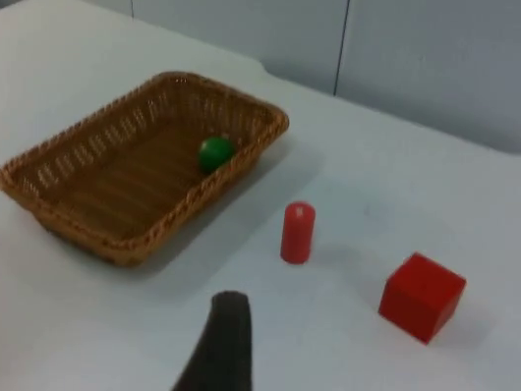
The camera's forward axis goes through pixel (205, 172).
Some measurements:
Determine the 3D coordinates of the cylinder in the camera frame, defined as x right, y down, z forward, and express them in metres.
(0.086, 0.056, 0.563)
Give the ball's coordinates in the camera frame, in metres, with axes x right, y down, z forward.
(0.011, -0.020, 0.661)
